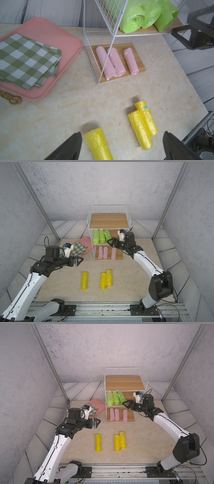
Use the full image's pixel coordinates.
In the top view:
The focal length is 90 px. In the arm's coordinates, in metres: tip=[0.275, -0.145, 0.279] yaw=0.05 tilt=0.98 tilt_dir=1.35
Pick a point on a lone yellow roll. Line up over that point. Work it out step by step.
Lone yellow roll: at (98, 143)
Where the gripper would land: (93, 133)
Error right in the picture ≈ 0.017 m
Error up in the picture ≈ -0.025 m
Picture right, in the arm's axes = (cos(yaw), sin(yaw)) = (cos(0.05), sin(0.05)) = (0.999, 0.050)
Picture up, in the arm's axes = (-sin(yaw), cos(yaw)) = (-0.050, 0.999)
Move = error right * picture right + error up * picture up = 0.017 * (0.999, 0.050) + (-0.025) * (-0.050, 0.999) = (0.018, -0.024) m
Goal = tip + move = (0.275, -0.145) + (0.018, -0.024) = (0.293, -0.169) m
Distance to move = sqrt(0.018^2 + (-0.024)^2) = 0.030 m
Already lined up (within 0.02 m)? 0.030 >= 0.02, so no
